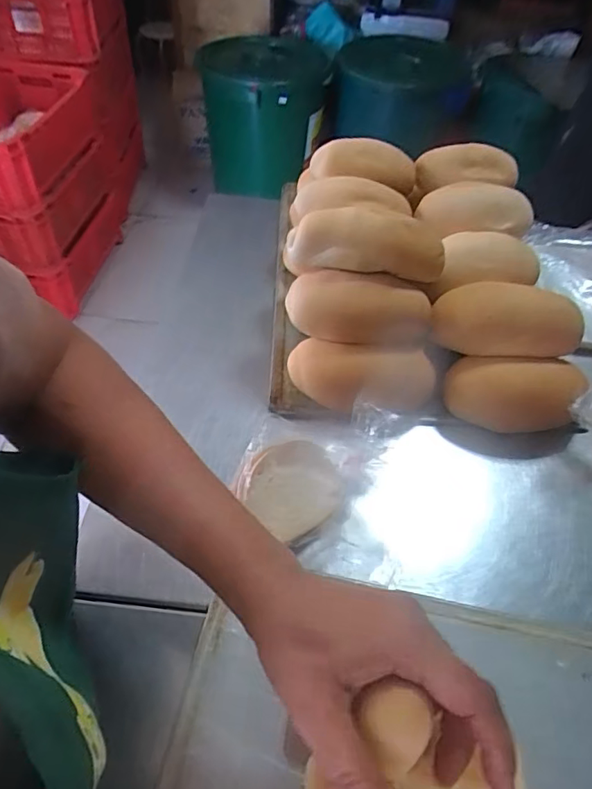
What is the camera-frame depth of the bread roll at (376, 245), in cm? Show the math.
Edge pixels: (293, 238), (444, 251)
Physical size parallel to the image plane ≈ 14.3 cm
Size in pixels = √((444 − 293)² + (251 − 238)²) = 152 px
Focal length ≈ 530 px
Distance = focal length × physical size ÷ size in pixels = 530 × 14.3 ÷ 152 = 49.9 cm
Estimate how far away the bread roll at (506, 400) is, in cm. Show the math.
Edge pixels: (442, 385), (588, 388)
Physical size parallel to the image plane ≈ 14.5 cm
Size in pixels = √((588 − 442)² + (388 − 385)²) = 146 px
Distance = focal length × physical size ÷ size in pixels = 530 × 14.5 ÷ 146 = 52.6 cm
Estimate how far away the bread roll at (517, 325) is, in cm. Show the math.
Edge pixels: (432, 318), (583, 322)
Physical size parallel to the image plane ≈ 14.7 cm
Size in pixels = √((583 − 432)² + (322 − 318)²) = 151 px
Distance = focal length × physical size ÷ size in pixels = 530 × 14.7 ÷ 151 = 51.6 cm
